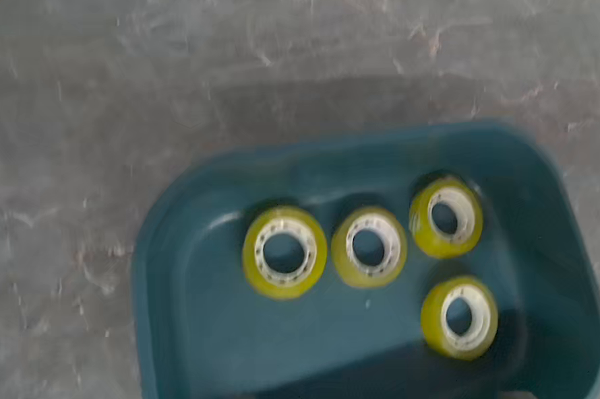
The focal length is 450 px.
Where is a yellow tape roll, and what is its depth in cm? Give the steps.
Pixel: (441, 243)
Opposite edges: (410, 231), (479, 206)
Size in the image = sqrt((479 - 410)**2 + (231 - 206)**2) = 73 px
Actual size ~ 5.3 cm
Distance from the camera = focal length * actual size / size in the image = 450 * 5.3 / 73 = 32.7 cm
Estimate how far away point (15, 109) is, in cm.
25.4
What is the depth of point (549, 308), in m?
0.313
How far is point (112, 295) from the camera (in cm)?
24.4
